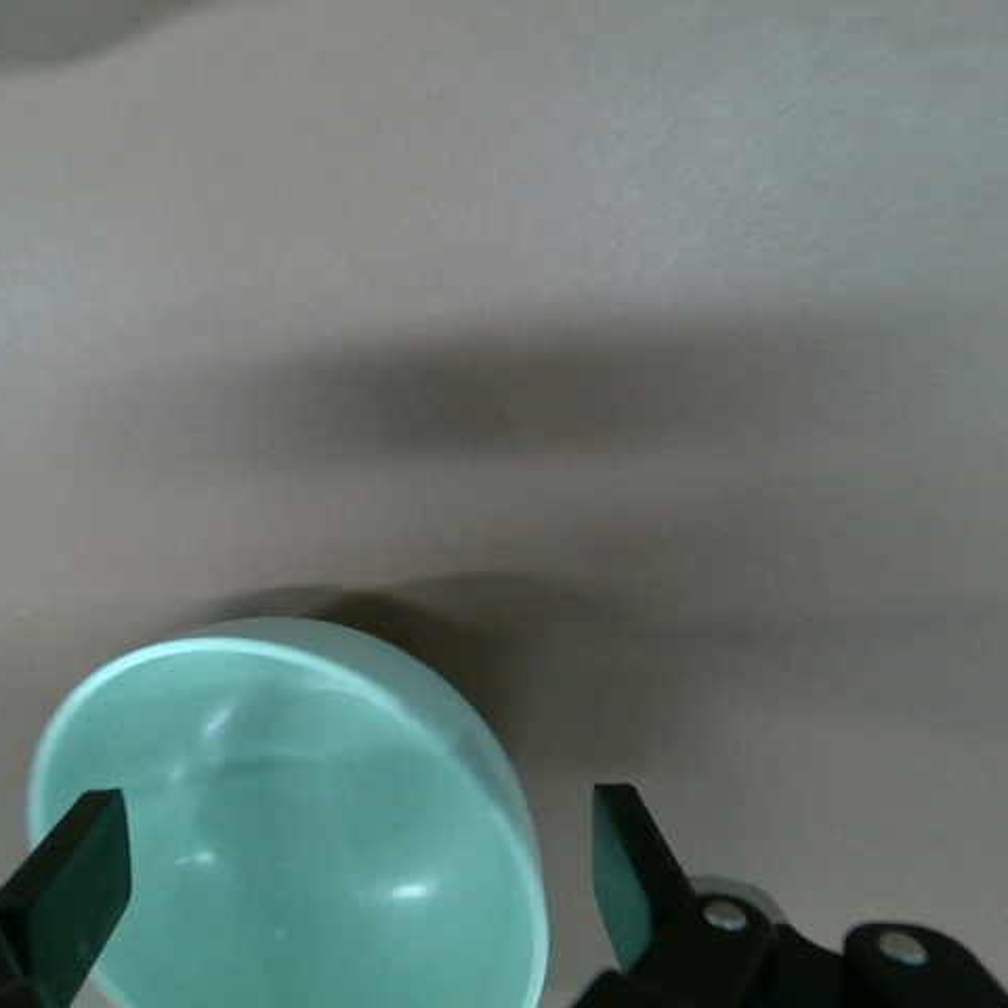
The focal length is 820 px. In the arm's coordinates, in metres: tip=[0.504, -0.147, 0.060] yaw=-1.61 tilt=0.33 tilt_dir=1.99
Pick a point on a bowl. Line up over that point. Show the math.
Bowl: pixel (332, 834)
Spot straight below the gripper: (442, 666)
Gap right in the image ≈ -0.030 m
Gap up in the image ≈ -0.052 m
Image right, in the arm's axes = (cos(yaw), sin(yaw)) = (cos(-1.61), sin(-1.61)) = (-0.039, -0.999)
Image up, in the arm's axes = (-sin(yaw), cos(yaw)) = (0.999, -0.039)
Move = gap right × image right + gap up × image up = -0.030 × (-0.039, -0.999) + (-0.052) × (0.999, -0.039) = (-0.051, 0.032) m
Goal = tip + move = (0.504, -0.147) + (-0.051, 0.032) = (0.453, -0.115) m
Distance to move = √((-0.051)² + 0.032²) = 0.060 m
Lined up before the move (within 0.02 m)? 0.060 ≥ 0.02, so no
